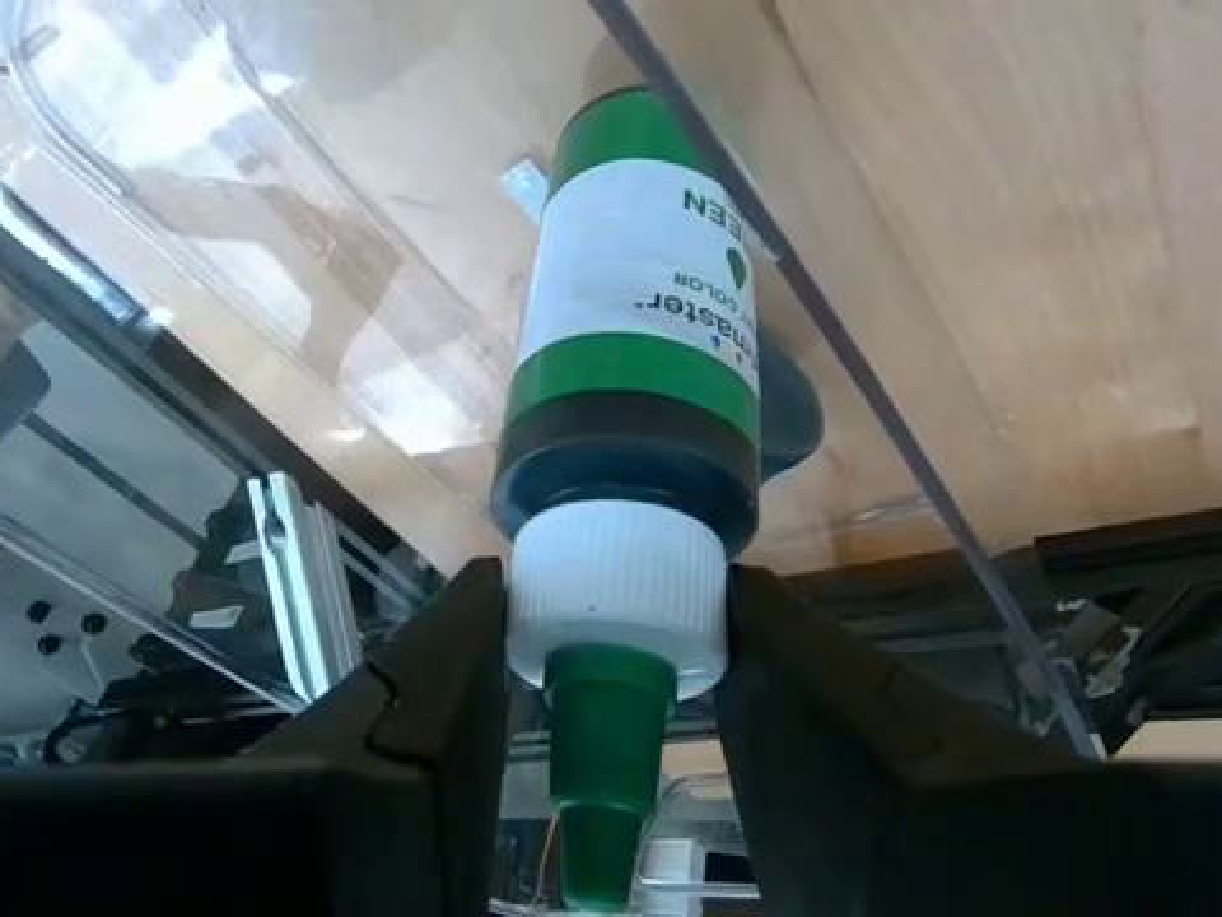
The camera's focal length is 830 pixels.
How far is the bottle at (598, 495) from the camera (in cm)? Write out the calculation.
Real size ≈ 3.3 cm
Edges: (494, 481), (756, 518)
Size in pixels = √((756 - 494)² + (518 - 481)²) = 265 px
Depth = focal length × real size / size in pixels = 830 × 3.3 / 265 = 10.3 cm
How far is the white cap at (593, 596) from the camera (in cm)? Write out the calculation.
Real size ≈ 2.4 cm
Edges: (509, 593), (725, 603)
Size in pixels = √((725 - 509)² + (603 - 593)²) = 216 px
Depth = focal length × real size / size in pixels = 830 × 2.4 / 216 = 9.2 cm
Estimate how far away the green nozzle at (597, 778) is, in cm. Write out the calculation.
Real size ≈ 1.1 cm
Edges: (551, 778), (658, 778)
Size in pixels = 658 - 551 = 107 px
Depth = focal length × real size / size in pixels = 830 × 1.1 / 107 = 8.5 cm
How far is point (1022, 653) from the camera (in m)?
0.219
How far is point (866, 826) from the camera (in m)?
0.062
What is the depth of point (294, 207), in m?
0.198
